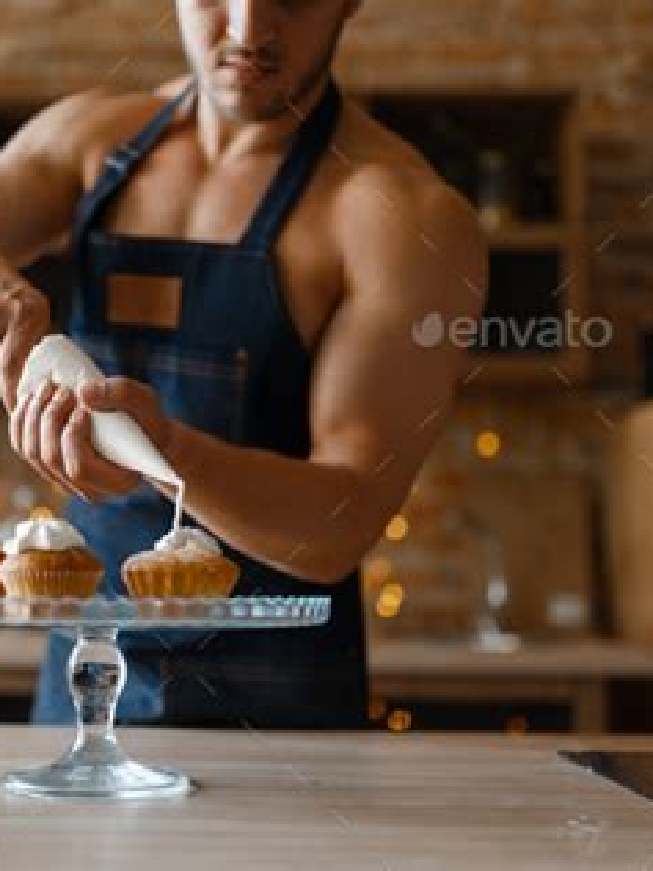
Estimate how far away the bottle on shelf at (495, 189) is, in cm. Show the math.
Edges: (489, 148), (498, 231)
Actual size ~ 19.1 cm
Size in the image = sqrt((498 - 489)**2 + (231 - 148)**2) = 83 px
Focal length ~ 1370 px
Depth = focal length * actual size / size in the image = 1370 * 19.1 / 83 = 315.3 cm
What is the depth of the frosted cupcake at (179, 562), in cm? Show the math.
Edges: (120, 570), (238, 569)
Actual size ~ 9.6 cm
Size in the image = sqrt((238 - 120)**2 + (570 - 569)**2) = 118 px
Depth = focal length * actual size / size in the image = 1370 * 9.6 / 118 = 111.5 cm
